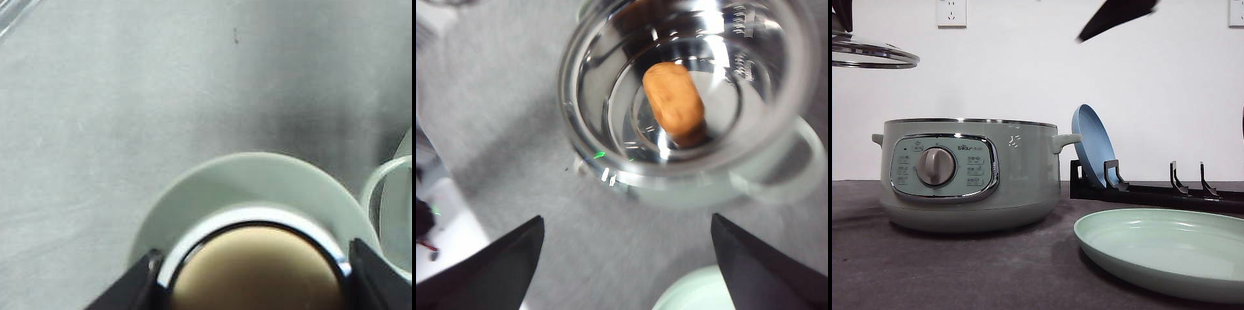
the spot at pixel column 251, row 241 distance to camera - 9.7 centimetres
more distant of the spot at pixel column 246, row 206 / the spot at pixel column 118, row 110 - the spot at pixel column 118, row 110
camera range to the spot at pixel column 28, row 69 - 46.2 centimetres
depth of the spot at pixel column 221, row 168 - 12.1 centimetres
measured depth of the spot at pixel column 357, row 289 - 9.5 centimetres
